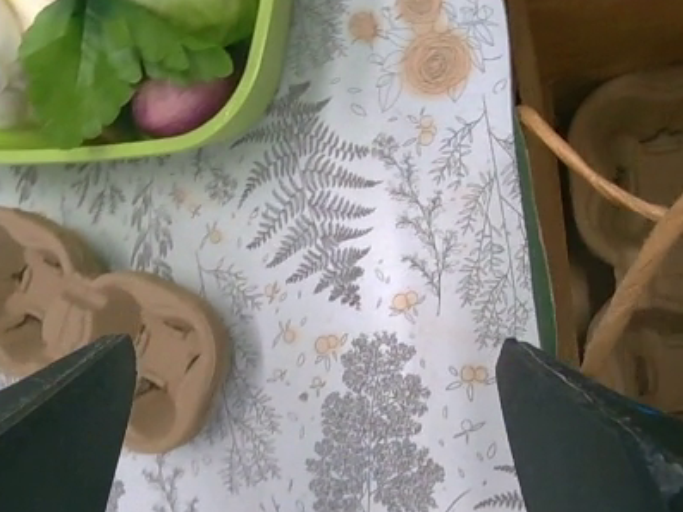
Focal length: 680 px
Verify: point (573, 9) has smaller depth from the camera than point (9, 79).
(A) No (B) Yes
B
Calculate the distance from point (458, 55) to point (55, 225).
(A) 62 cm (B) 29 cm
B
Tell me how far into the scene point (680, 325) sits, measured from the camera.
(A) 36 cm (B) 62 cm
A
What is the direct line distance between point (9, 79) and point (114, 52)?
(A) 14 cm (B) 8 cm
B
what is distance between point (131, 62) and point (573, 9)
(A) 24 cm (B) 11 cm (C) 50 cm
A
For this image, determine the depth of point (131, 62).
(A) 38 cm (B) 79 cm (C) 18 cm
A
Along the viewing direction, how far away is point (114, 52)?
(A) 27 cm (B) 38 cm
B
